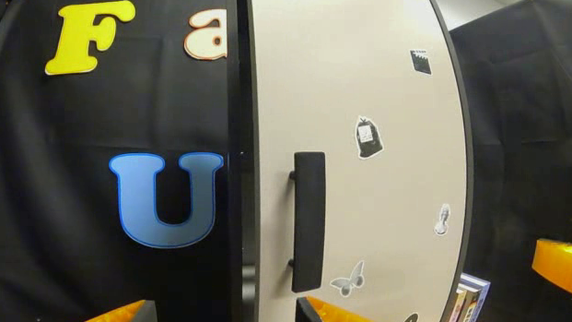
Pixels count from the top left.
Compare the depth of the spot at (282, 92) and the spot at (36, 297). Which is farther?
1. the spot at (36, 297)
2. the spot at (282, 92)
Answer: 1
Find the depth of the spot at (20, 220).
1. 189mm
2. 596mm
3. 336mm
Answer: 2
How much greater is the camera distance to the spot at (160, 196) than to the spot at (456, 64)?
1. 301mm
2. 718mm
3. 465mm
Answer: 1
Now determine: the spot at (173, 294) or the spot at (286, 2), which is farther from the camera?
1. the spot at (173, 294)
2. the spot at (286, 2)
Answer: 1
Please compute the straight-line distance between the spot at (20, 220) and the spot at (286, 2).
1. 940mm
2. 1672mm
Answer: 1
Give the 3D distance separating the spot at (173, 294) and the spot at (282, 92).
1. 750mm
2. 2379mm
3. 4238mm
4. 1335mm
Answer: 1
